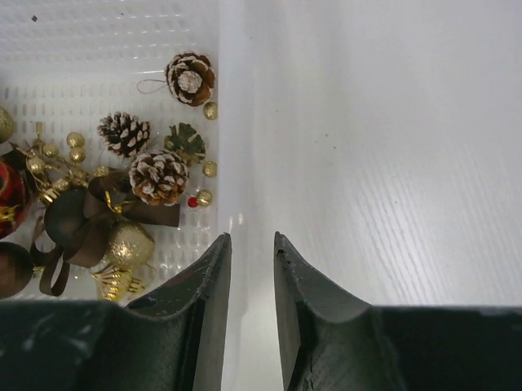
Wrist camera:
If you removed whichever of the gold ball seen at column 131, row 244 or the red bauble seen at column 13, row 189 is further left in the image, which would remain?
the gold ball
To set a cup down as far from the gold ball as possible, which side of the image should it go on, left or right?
right
